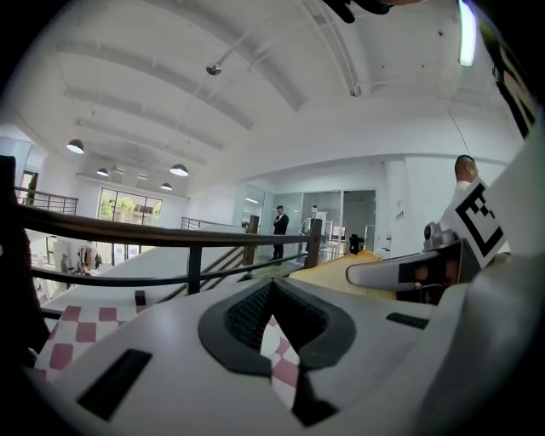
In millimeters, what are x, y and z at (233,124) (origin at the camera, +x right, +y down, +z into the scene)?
(-1005, -2457, 2925)

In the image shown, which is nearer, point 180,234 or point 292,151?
point 180,234

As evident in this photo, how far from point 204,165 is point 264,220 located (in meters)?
3.376

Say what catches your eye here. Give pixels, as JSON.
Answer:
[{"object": "bread", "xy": [341, 272]}]

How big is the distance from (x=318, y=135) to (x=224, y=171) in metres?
2.817

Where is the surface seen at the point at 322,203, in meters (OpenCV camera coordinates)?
(1.504, -0.405, 3.643)

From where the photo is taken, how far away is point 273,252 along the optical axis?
3.773 meters

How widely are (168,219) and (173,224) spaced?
12.72 inches

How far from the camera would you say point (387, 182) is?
7.908ft

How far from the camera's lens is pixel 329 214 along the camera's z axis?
347.6 cm

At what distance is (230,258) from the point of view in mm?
2314

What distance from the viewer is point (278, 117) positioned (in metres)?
2.623

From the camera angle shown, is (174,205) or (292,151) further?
(174,205)

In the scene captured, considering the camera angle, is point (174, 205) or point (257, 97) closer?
point (257, 97)

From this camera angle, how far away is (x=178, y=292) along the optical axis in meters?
1.536

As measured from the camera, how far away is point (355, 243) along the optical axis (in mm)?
3486

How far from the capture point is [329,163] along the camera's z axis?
5.912 ft

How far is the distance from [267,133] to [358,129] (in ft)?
6.474
